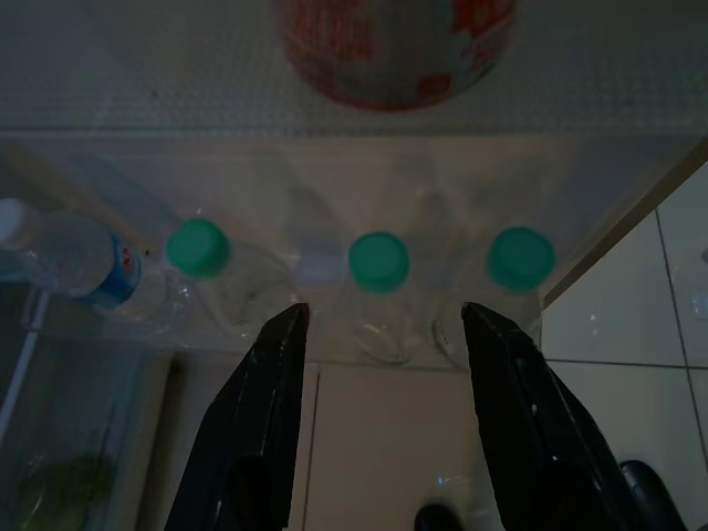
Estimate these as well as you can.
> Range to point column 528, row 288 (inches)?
About 7.8 in.
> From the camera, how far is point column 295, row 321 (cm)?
I'd say 9.9 cm.
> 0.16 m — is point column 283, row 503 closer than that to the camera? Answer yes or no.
Yes
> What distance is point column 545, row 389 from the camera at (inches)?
Maybe 3.0 in.
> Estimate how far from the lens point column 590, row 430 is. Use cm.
7.0 cm or so.
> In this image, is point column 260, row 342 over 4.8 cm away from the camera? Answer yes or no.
Yes
